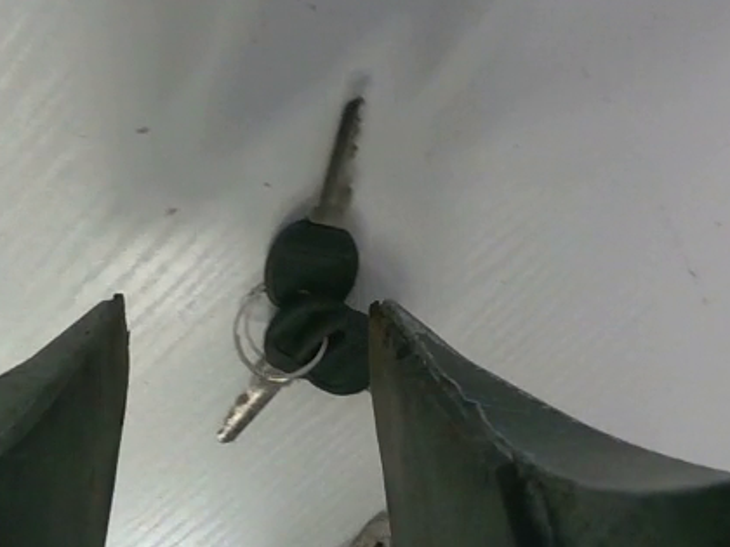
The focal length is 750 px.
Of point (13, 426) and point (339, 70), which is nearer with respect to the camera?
point (13, 426)

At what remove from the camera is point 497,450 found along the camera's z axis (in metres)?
0.080

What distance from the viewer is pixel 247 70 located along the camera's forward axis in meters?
0.162

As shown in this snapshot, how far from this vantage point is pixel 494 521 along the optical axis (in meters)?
0.075

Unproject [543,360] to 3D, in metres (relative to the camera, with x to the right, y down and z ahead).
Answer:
(0.045, 0.022, 0.205)

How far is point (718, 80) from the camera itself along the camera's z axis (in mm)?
178

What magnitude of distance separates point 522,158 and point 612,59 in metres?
0.028

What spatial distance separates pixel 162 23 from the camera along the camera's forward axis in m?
0.156

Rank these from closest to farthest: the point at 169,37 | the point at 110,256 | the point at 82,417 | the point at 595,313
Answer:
the point at 82,417 → the point at 169,37 → the point at 110,256 → the point at 595,313

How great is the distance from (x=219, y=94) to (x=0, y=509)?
4.45 inches

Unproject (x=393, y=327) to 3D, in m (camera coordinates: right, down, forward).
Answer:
(0.004, 0.009, 0.128)

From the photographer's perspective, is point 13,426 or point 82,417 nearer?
point 13,426

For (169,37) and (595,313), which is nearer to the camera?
(169,37)

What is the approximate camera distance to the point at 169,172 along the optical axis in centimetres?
17.0

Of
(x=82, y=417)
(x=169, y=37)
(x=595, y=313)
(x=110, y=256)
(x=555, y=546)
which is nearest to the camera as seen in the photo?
(x=555, y=546)

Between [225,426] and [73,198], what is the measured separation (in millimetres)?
74

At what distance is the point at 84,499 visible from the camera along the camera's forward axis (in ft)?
0.345

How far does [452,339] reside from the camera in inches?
7.84

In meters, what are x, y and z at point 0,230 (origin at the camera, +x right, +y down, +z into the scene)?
(-0.088, -0.010, 0.171)

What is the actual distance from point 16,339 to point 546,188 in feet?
0.449

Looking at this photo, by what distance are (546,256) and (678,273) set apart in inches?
1.33

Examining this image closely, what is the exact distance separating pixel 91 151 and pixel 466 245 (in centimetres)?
9.2

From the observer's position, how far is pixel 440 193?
0.181m
